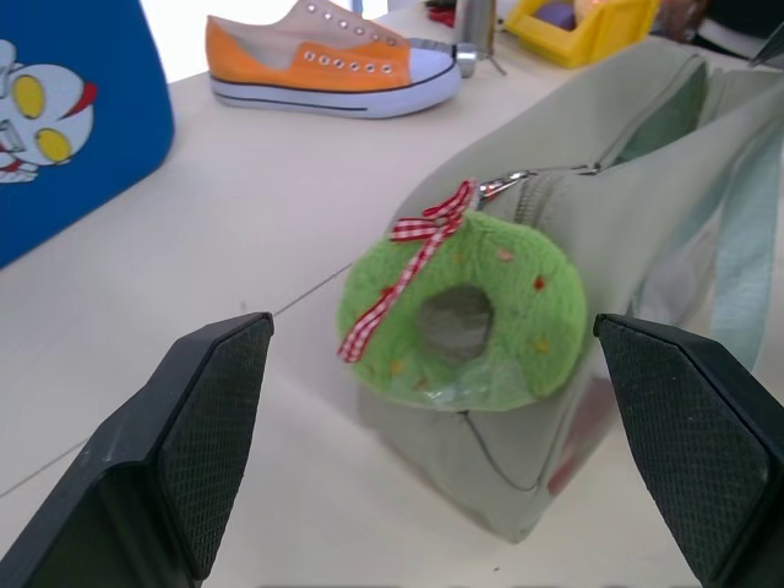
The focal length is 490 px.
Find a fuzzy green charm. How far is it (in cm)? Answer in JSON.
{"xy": [532, 287], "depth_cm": 12.4}
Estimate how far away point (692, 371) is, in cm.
7.3
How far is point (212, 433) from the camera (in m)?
0.071
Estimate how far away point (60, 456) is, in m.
0.244
